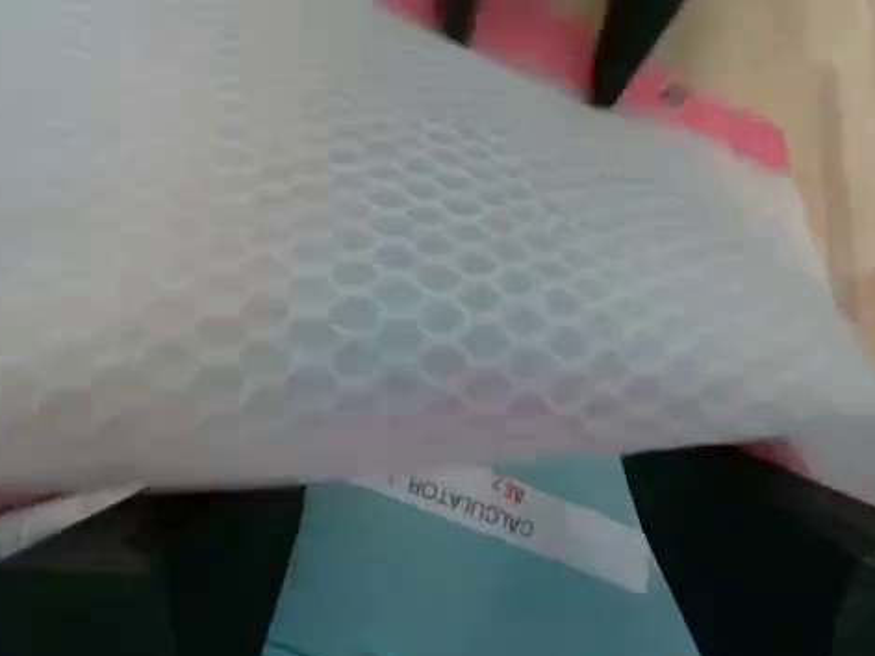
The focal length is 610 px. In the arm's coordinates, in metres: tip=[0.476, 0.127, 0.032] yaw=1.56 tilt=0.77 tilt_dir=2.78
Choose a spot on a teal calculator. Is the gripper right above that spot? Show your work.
Teal calculator: at (462, 538)
Spot straight below the gripper: (401, 464)
Error right in the picture ≈ 0.017 m
Error up in the picture ≈ -0.017 m
Picture right, in the arm's axes = (cos(yaw), sin(yaw)) = (cos(1.56), sin(1.56)) = (0.011, 1.000)
Picture up, in the arm's axes = (-sin(yaw), cos(yaw)) = (-1.000, 0.011)
Move = error right × picture right + error up × picture up = 0.017 × (0.011, 1.000) + (-0.017) × (-1.000, 0.011) = (0.017, 0.017) m
Goal = tip + move = (0.476, 0.127) + (0.017, 0.017) = (0.493, 0.144) m
Distance to move = √(0.017² + 0.017²) = 0.024 m
Lined up (within 0.02 m)? 0.024 ≥ 0.02, so no
